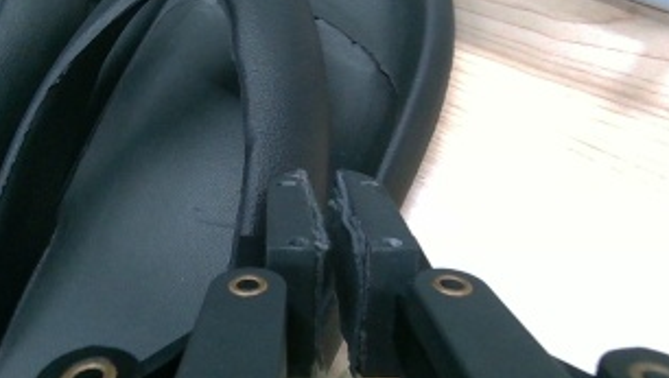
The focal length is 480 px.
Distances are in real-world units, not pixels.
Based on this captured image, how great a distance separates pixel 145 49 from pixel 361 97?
0.090 metres

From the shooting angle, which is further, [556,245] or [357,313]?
[556,245]

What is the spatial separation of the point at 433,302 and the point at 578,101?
12.7 cm

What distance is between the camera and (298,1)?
0.403ft

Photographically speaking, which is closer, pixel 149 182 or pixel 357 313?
pixel 357 313

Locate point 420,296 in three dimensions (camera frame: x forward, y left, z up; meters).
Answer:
(0.071, -0.012, -0.016)

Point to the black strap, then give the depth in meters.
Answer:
(274,66), 0.108 meters

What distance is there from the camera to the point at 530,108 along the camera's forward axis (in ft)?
0.551

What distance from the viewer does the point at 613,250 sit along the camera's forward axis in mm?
149

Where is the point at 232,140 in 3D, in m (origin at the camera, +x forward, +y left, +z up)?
(0.169, 0.037, 0.017)

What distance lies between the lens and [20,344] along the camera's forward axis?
0.510ft

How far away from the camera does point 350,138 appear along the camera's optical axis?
0.547 feet

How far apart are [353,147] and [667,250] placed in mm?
97

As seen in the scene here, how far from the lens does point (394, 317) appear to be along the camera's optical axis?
0.255 feet

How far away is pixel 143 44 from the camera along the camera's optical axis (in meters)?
0.185

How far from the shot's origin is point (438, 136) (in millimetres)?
168

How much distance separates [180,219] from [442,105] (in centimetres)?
10.0

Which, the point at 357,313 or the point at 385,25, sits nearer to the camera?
the point at 357,313
